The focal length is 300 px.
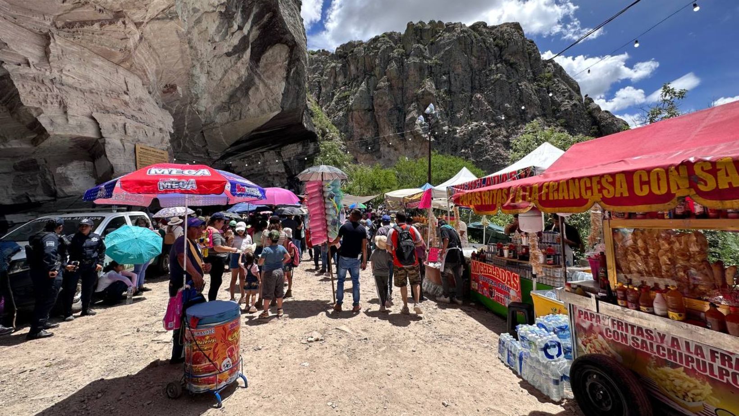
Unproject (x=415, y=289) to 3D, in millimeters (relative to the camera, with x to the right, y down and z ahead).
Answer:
(914, 1635, 6000)

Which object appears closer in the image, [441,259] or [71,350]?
[71,350]

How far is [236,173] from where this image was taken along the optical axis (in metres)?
27.7

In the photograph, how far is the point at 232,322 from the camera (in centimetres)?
330

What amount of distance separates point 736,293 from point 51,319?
31.2ft

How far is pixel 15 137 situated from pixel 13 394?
10851 millimetres

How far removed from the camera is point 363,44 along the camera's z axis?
72.7m

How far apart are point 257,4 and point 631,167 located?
21617 mm

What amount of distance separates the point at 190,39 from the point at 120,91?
5.12 m

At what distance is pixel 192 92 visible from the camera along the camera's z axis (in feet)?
54.6

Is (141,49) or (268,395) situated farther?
(141,49)

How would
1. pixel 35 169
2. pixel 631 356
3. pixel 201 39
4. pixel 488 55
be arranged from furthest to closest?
pixel 488 55 > pixel 201 39 > pixel 35 169 > pixel 631 356

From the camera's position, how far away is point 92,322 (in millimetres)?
5578

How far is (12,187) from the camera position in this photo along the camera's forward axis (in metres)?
10.7

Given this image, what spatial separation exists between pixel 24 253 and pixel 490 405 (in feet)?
25.4

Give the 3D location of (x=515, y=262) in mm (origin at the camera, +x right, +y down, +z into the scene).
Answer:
(2785, 1046, 5734)

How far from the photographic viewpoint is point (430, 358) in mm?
4242

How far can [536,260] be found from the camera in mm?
5102

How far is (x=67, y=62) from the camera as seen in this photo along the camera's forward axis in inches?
402

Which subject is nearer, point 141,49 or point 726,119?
point 726,119

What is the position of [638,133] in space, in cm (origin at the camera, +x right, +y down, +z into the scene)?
(303, -83, 338)

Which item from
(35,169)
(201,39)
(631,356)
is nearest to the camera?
(631,356)

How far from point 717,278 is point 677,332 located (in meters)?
0.57
